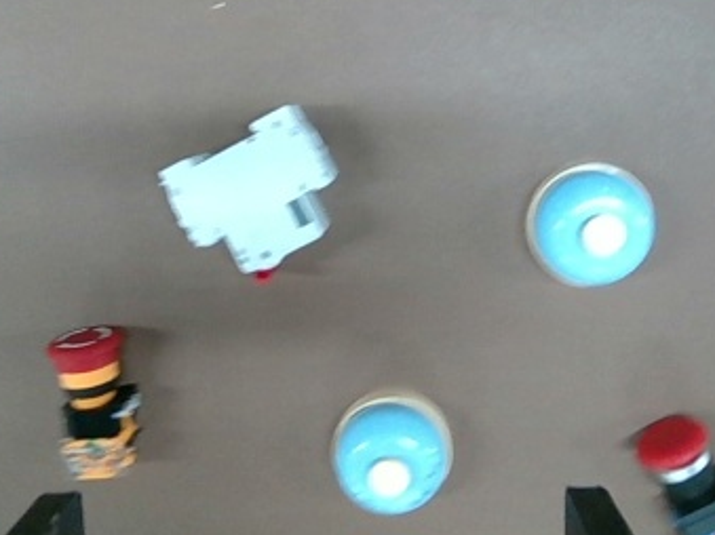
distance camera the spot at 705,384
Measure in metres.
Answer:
0.439
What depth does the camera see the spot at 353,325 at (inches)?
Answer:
17.8
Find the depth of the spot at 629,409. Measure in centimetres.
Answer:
44.6
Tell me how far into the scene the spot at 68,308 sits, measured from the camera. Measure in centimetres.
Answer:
46.2
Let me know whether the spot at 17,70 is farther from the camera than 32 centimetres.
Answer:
yes
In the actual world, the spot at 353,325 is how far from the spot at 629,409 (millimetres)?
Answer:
157
